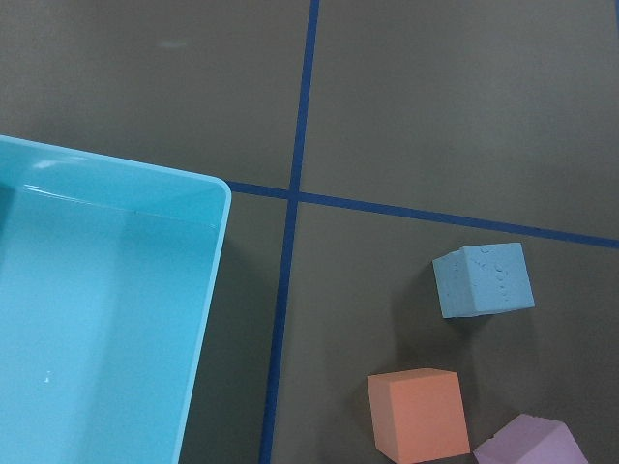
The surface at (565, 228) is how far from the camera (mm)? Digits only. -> 490
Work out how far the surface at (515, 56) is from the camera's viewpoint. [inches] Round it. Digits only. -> 21
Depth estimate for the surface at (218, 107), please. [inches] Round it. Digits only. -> 18
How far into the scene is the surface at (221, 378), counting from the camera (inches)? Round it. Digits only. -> 15
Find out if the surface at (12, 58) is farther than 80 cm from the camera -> nope
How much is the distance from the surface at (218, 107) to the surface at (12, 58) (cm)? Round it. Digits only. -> 20
